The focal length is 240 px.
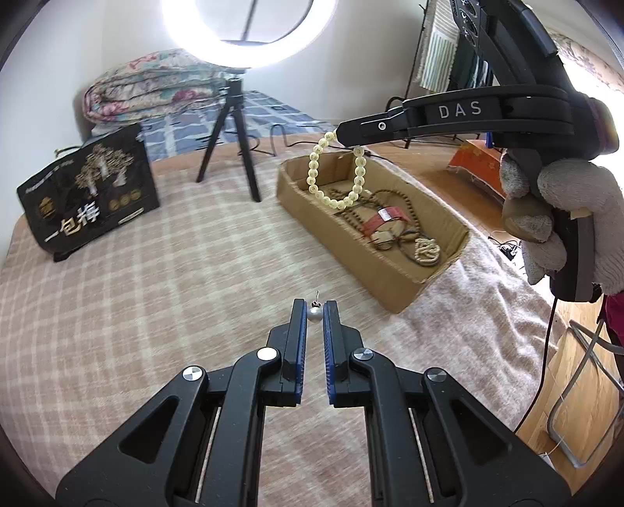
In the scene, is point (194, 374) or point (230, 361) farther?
point (230, 361)

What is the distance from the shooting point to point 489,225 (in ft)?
3.605

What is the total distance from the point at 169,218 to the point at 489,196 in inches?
74.38

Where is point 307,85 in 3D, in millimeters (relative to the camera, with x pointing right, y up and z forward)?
(-39, 1229, 1542)

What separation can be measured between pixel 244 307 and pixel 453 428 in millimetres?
227

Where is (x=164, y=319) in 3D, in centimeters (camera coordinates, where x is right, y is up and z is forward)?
(-15.7, -7.7, 21.2)

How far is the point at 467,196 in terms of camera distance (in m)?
1.307

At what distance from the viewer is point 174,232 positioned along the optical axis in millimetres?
303

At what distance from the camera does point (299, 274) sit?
28.1 centimetres

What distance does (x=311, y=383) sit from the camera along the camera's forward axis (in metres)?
0.193

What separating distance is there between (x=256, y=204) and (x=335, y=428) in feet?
1.057

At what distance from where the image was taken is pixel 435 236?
34.6cm

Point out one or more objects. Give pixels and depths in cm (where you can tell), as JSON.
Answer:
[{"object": "cardboard box", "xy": [394, 281], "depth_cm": 22.9}, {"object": "cream bead bracelet", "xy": [338, 171]}, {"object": "small silver bead earring", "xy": [314, 314], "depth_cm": 12.0}, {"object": "red band", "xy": [384, 218]}]

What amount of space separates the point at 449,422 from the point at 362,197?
38.0 cm

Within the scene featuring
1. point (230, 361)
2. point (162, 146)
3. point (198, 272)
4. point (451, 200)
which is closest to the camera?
point (230, 361)

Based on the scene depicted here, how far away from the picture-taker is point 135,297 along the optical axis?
0.221 meters

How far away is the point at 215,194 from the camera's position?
1.244 feet

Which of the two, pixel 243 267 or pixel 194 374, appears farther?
pixel 243 267
